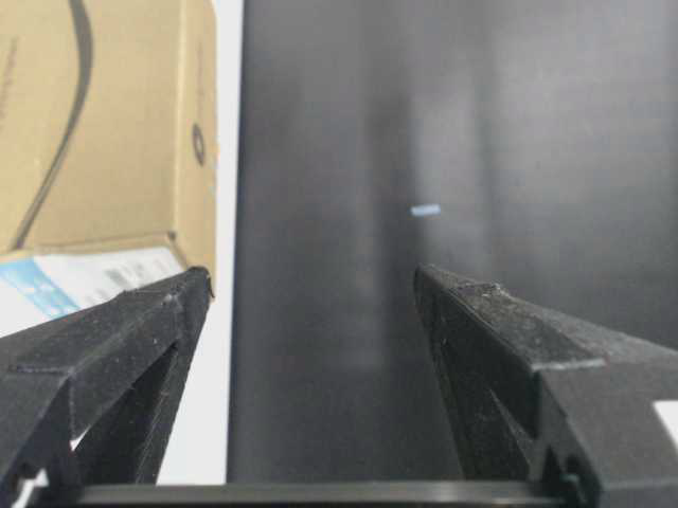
Camera distance of the point at x=587, y=314? (in centimetres)
Answer: 43.0
How far does the point at x=448, y=448 lie from the point of view of this shot? (in centimetres)
Answer: 41.4
Tell me the distance from the camera to the point at x=416, y=477. (in centimetres)
Answer: 41.0
